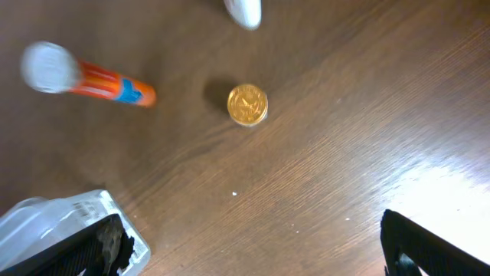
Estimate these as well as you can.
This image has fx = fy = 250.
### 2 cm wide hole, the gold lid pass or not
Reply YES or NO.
NO

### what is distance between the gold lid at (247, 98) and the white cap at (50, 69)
15.7 cm

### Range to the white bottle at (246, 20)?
27.2 cm

